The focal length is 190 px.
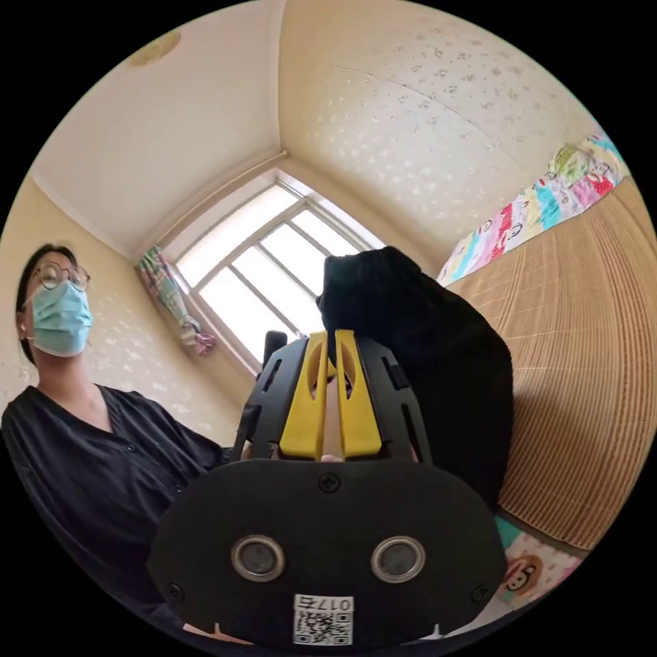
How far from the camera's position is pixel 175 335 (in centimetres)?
166.4

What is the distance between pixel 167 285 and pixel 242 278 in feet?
2.912

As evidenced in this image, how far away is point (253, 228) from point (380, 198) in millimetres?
1609

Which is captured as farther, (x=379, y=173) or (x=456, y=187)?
(x=379, y=173)

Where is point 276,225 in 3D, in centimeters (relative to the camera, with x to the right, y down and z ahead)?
(-65.7, -142.0, 217.9)

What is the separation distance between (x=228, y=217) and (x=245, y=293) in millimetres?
1252

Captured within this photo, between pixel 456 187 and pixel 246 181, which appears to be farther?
pixel 246 181

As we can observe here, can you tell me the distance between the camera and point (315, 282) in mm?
2099

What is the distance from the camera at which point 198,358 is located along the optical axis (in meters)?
1.708

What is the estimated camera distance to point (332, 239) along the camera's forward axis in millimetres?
2202

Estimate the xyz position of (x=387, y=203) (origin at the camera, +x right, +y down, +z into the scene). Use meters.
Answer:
(0.684, -1.504, 1.815)

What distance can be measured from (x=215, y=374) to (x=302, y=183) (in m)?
2.512

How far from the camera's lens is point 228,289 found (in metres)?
2.042

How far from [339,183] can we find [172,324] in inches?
102.60

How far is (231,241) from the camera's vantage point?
212.8 centimetres

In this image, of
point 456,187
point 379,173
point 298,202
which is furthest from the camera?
point 298,202

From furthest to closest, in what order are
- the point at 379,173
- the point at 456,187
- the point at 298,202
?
the point at 298,202 → the point at 379,173 → the point at 456,187

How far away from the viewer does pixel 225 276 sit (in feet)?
6.781

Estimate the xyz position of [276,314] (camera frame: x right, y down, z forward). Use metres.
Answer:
(-0.546, -0.235, 1.999)

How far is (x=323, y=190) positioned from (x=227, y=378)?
244.1 cm

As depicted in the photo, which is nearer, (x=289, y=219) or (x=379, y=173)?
(x=379, y=173)

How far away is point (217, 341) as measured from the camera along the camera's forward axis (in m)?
1.767

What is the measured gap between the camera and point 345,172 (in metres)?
1.817
